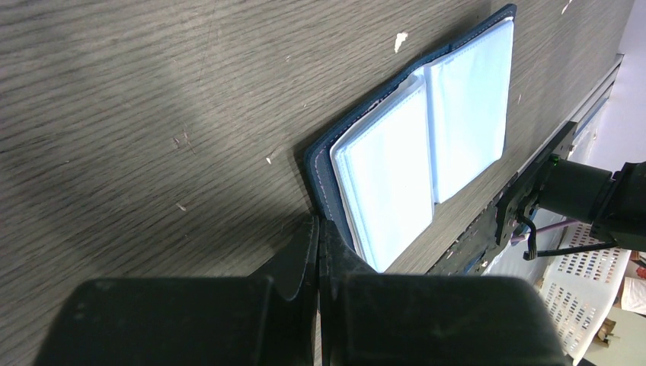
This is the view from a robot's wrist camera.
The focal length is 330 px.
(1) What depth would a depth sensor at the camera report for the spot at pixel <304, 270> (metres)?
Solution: I'd estimate 0.086 meters.
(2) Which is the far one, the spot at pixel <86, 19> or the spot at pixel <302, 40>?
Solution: It's the spot at pixel <302, 40>.
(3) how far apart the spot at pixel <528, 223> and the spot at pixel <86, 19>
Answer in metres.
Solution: I'd say 0.401 meters.
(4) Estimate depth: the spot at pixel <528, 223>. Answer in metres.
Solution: Around 0.354 meters.
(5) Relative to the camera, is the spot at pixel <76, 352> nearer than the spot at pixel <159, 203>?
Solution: yes
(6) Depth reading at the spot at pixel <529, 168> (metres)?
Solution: Maybe 0.368 meters.
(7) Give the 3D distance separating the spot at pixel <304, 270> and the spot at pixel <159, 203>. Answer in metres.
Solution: Straight line: 0.051 meters.
